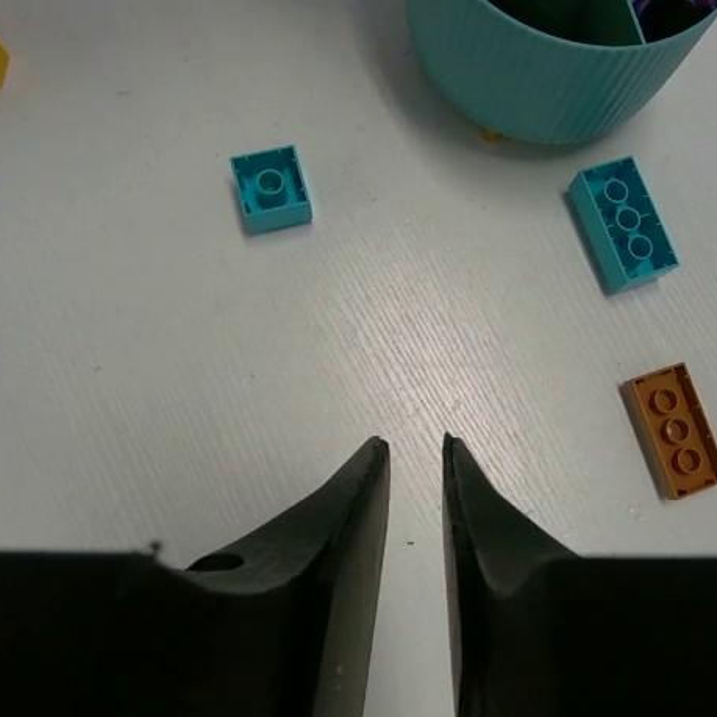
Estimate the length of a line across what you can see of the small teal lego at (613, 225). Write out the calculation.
True span ≈ 3.7 cm
Edge pixels: (587, 236), (656, 210)
Apparent span = √((656 - 587)² + (236 - 210)²) = 74 px
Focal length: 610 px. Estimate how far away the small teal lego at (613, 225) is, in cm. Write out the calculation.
Depth = focal length × true span / apparent span = 610 × 3.7 / 74 = 30.5 cm
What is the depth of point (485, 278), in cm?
32.1
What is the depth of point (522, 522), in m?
0.095
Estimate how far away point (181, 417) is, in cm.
28.9
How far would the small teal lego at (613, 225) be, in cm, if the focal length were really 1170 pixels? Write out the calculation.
Depth = focal length × true span / apparent span = 1170 × 3.7 / 74 = 58.5 cm
